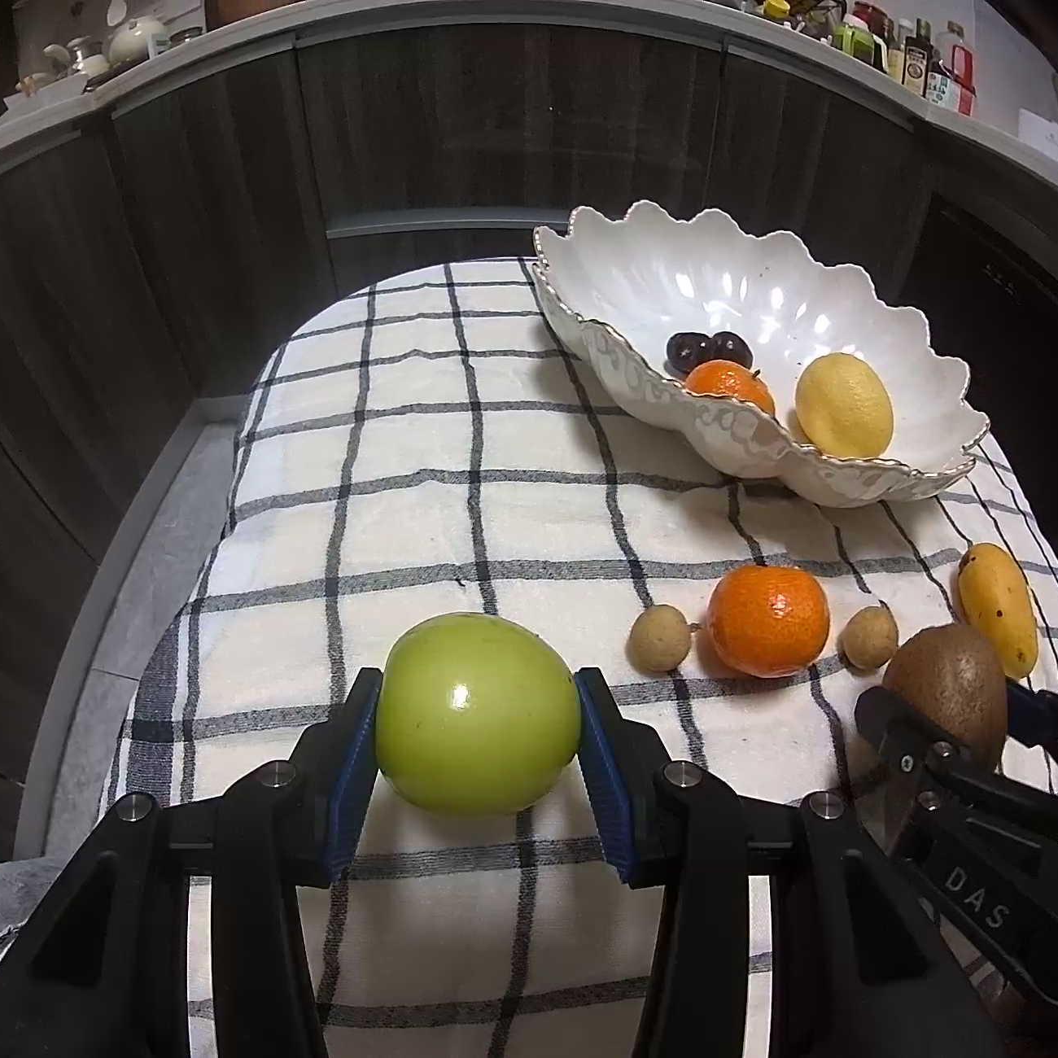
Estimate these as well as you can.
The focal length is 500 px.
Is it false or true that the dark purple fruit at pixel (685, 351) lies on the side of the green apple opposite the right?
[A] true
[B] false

B

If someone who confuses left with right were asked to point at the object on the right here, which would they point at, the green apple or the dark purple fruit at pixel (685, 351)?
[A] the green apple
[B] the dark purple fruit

A

